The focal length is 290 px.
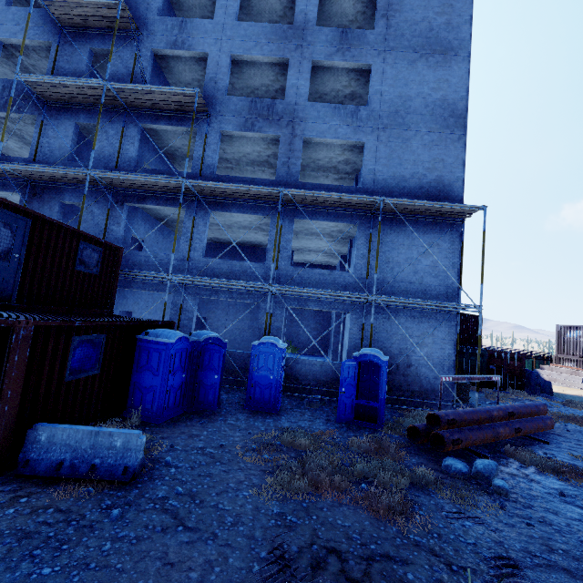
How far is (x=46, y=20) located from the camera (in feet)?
48.6

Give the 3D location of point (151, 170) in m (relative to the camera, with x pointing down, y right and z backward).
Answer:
(-5.72, -6.62, -13.80)

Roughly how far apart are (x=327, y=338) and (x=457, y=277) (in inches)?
521

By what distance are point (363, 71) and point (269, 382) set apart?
52.3 feet

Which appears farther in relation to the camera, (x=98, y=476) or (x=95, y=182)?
(x=95, y=182)

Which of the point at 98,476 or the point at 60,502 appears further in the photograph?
the point at 98,476

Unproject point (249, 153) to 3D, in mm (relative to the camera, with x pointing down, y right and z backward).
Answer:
(-7812, -2398, -16500)

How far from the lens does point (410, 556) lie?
4.12 meters

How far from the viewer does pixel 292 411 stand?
1012 centimetres

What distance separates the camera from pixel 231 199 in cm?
1327

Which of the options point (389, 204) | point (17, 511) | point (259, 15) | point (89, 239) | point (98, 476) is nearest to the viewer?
point (17, 511)

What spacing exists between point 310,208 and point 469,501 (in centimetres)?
1135

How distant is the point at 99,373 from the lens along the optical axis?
23.4ft

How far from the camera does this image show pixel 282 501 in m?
5.03

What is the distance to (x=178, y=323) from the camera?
12.8 metres

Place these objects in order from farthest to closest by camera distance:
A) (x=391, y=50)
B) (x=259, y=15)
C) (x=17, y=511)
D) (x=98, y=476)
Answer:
(x=259, y=15) > (x=391, y=50) > (x=98, y=476) > (x=17, y=511)

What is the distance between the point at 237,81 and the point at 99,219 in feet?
35.5

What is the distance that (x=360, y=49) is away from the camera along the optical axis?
14125 millimetres

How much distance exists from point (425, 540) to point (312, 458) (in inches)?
99.3

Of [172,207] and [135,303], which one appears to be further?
[135,303]

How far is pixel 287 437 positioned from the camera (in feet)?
24.4

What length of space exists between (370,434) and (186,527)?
5820mm

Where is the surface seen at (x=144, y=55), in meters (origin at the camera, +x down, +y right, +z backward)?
(-11.72, -7.29, -14.45)
